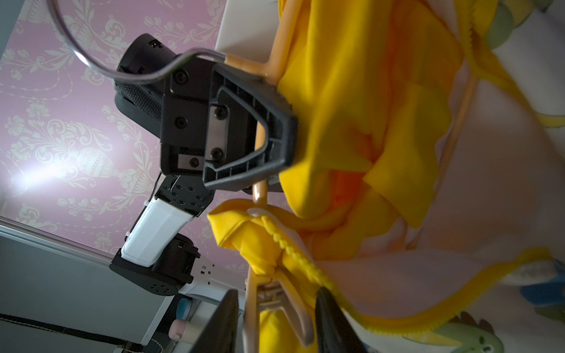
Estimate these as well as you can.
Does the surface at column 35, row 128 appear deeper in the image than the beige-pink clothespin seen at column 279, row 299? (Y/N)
Y

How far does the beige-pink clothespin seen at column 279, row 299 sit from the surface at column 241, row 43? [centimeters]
14.0 centimeters

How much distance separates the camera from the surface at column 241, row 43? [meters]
0.136 meters

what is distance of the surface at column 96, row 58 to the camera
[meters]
0.570 meters

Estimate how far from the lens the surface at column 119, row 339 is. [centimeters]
78.9 centimeters

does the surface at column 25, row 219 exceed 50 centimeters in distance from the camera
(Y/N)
Y

